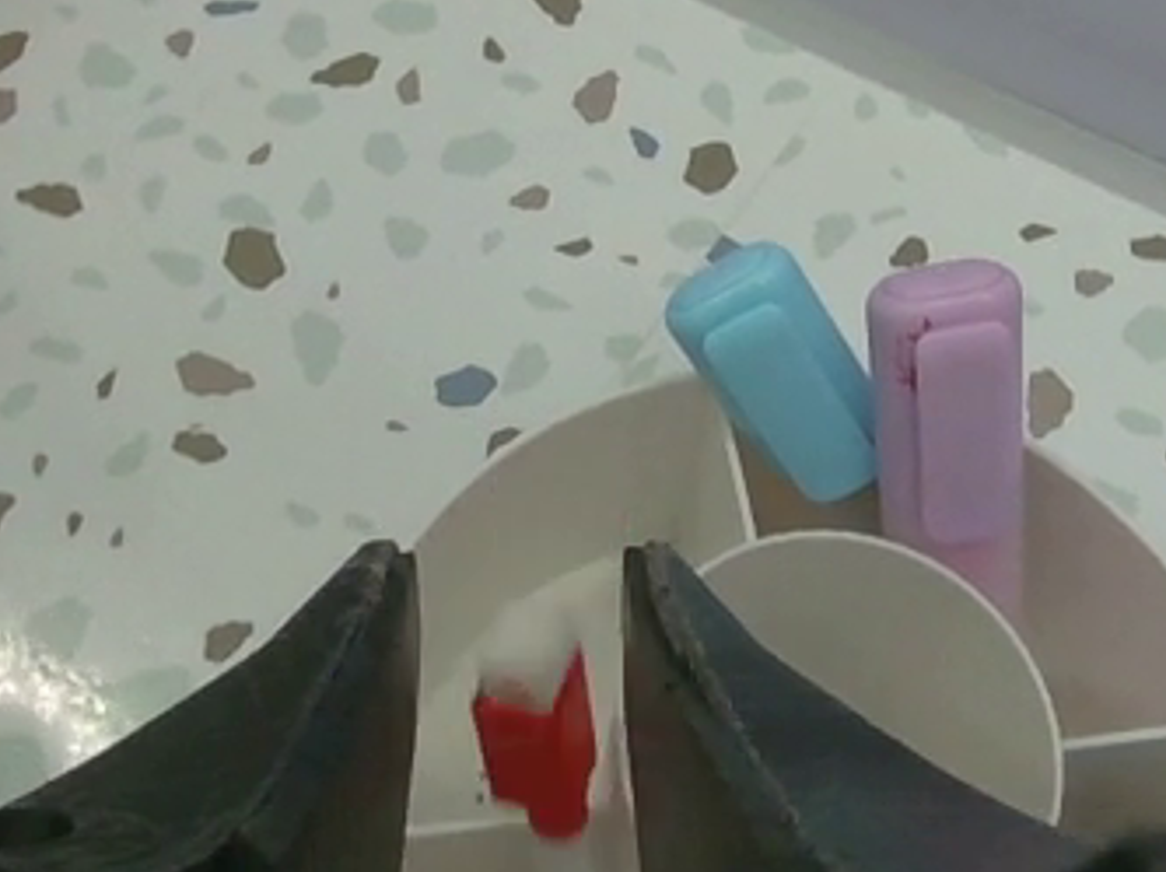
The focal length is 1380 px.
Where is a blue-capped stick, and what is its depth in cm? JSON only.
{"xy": [765, 362], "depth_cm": 22.3}
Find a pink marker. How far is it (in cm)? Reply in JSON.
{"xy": [950, 407], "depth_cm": 21.4}
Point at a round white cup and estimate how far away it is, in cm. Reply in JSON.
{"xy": [1146, 758], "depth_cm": 22.4}
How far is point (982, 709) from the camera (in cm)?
20.4
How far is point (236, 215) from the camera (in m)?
0.382
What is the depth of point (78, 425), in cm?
35.0
